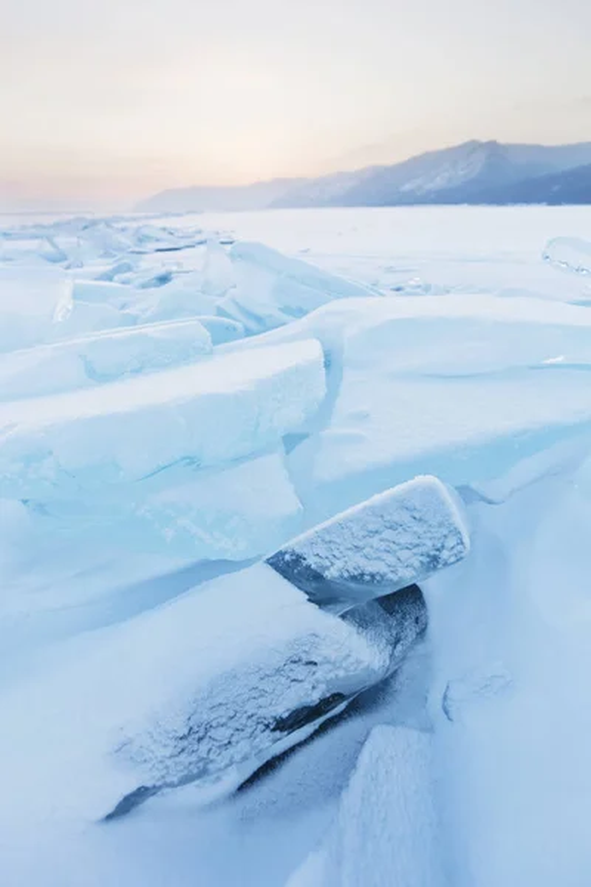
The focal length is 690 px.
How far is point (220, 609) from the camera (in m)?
1.54
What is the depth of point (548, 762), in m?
1.36
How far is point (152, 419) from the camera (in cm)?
199.5
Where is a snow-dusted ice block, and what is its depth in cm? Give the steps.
Location: (378, 544)
Endpoints: (285, 577), (463, 513)
Apparent size = √((463 - 285)² + (577 - 513)²) = 189 px
Actual size ≈ 43.0 cm
Distance = focal length · actual size / apparent size = 690 · 43.0 / 189 = 157.0 cm
